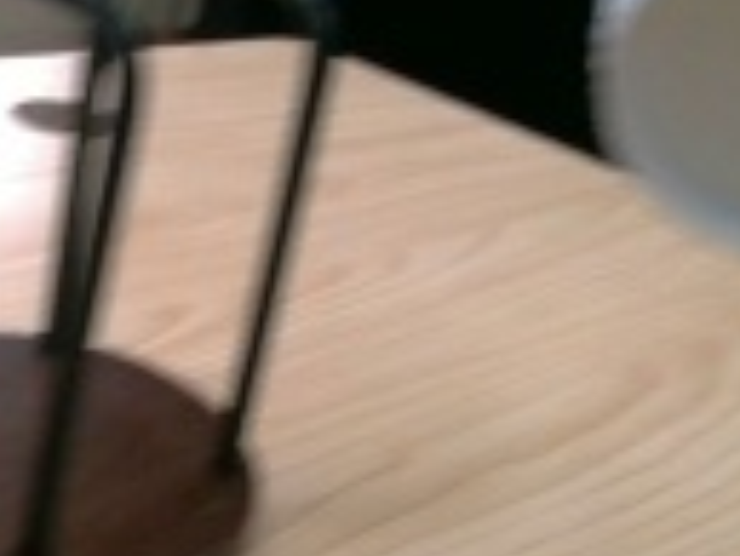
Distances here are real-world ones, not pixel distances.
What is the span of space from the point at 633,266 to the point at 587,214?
5.6 cm

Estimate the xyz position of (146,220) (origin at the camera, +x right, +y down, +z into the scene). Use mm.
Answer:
(-86, -22, 468)

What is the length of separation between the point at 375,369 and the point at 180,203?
13.0 centimetres

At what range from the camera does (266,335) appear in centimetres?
29.3

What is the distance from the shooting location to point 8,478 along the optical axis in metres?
0.277

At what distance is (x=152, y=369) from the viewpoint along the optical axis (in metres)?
0.339

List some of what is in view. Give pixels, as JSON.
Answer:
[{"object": "dark wire cup holder", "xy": [43, 472]}]

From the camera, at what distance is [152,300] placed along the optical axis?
1.329 feet

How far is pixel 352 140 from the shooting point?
62.2 cm

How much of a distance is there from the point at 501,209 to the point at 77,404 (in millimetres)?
362

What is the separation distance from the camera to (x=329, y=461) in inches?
13.53

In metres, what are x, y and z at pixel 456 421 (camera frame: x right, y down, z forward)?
(0.024, 0.043, 0.386)

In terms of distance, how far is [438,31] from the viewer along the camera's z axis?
157.3 centimetres

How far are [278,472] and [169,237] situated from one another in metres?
0.151

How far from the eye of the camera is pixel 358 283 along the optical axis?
0.461 m
